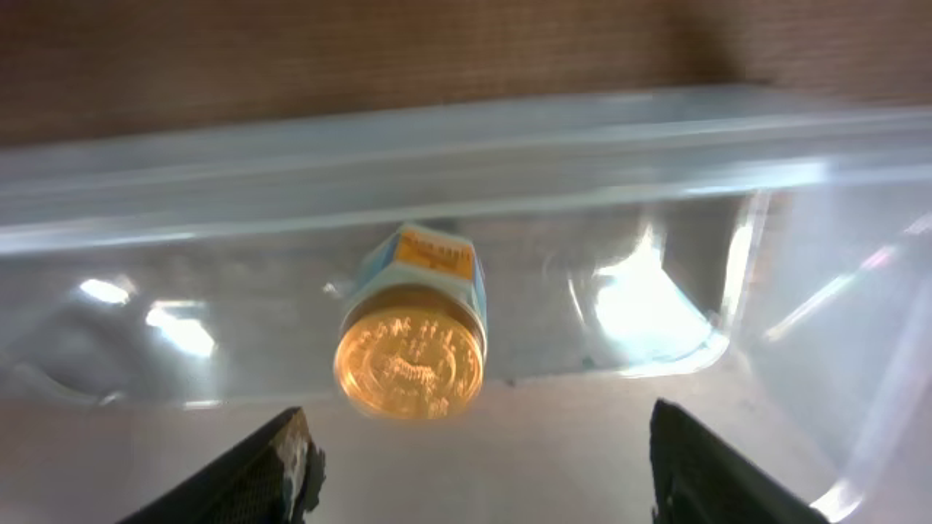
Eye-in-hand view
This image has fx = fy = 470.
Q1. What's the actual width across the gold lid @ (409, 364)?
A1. Roughly 3.8 centimeters.

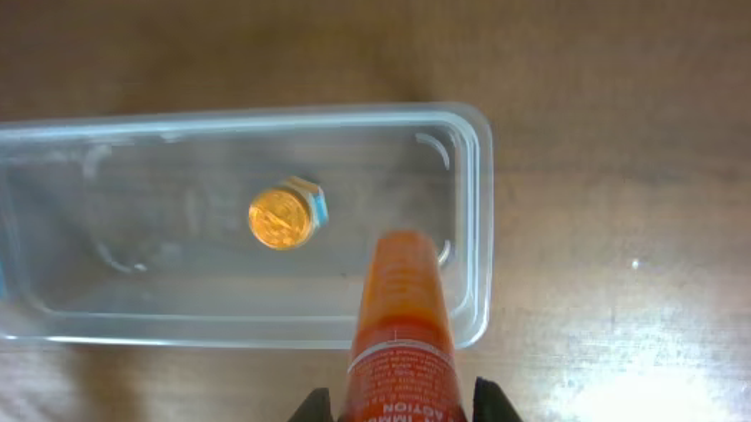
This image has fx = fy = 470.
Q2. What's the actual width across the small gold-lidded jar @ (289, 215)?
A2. Roughly 5.5 centimeters.

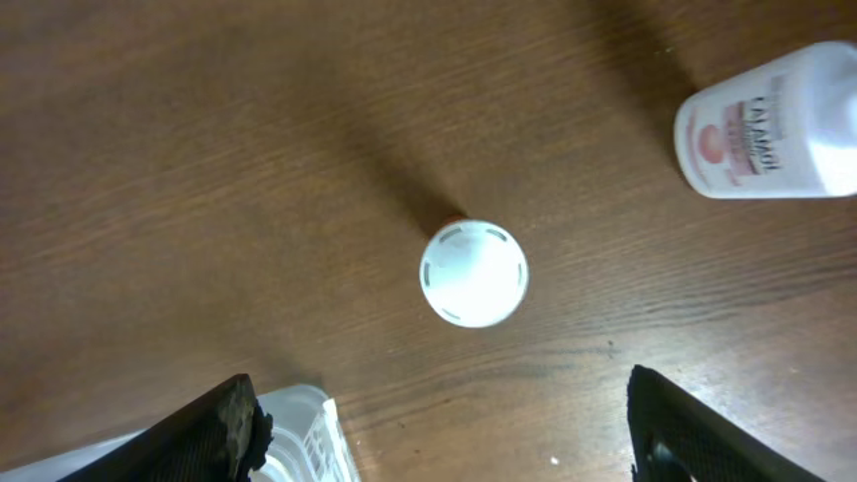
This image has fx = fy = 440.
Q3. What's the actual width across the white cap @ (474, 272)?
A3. Roughly 3.5 centimeters.

